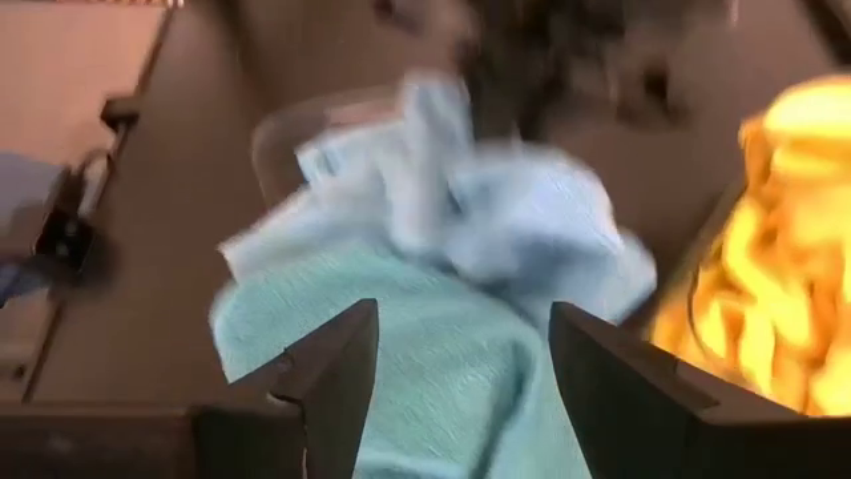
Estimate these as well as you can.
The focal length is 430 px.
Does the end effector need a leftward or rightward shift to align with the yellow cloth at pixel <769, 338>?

right

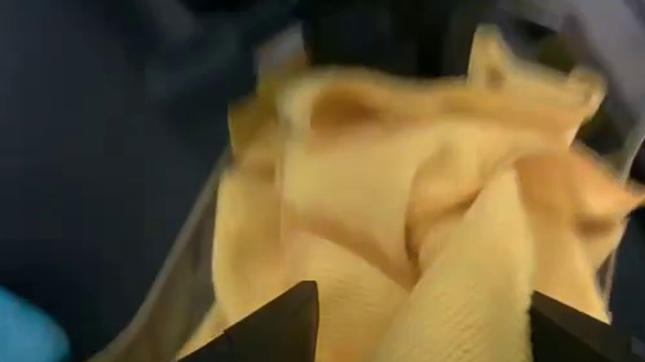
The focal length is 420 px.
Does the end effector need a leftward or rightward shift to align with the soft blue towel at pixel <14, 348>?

left

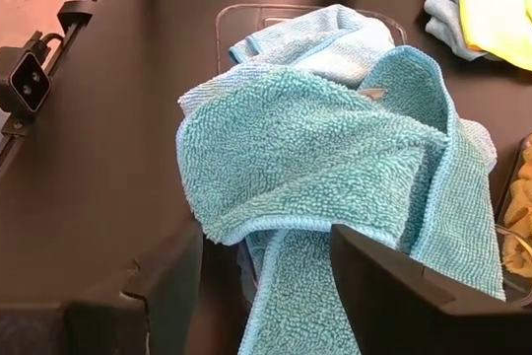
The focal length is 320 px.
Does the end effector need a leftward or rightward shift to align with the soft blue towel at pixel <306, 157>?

right

